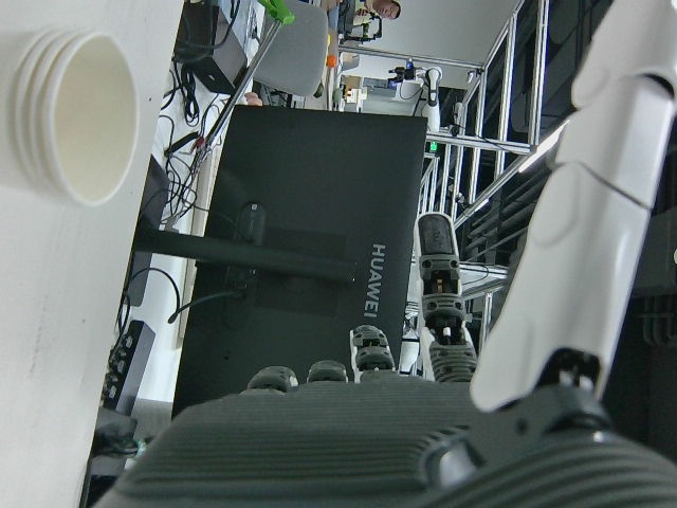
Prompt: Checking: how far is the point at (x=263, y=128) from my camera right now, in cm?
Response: 77.5cm

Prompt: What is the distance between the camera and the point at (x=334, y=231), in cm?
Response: 72.4cm

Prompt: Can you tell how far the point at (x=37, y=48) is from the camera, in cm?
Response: 19.6cm

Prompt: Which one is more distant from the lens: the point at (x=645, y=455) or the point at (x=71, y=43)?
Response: the point at (x=71, y=43)

